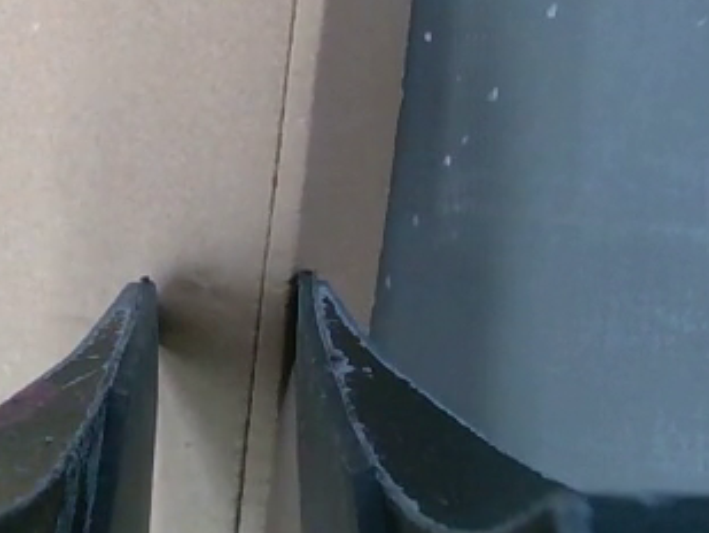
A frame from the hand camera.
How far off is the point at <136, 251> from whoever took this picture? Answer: 0.146 m
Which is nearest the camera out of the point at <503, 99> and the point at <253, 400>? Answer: The point at <253, 400>
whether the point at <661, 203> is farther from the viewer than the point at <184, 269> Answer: Yes
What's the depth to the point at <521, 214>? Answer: 0.194 m
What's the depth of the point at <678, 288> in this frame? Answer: 0.187 m
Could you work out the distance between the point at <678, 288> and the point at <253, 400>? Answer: 0.093 m
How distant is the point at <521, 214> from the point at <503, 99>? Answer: 0.025 m
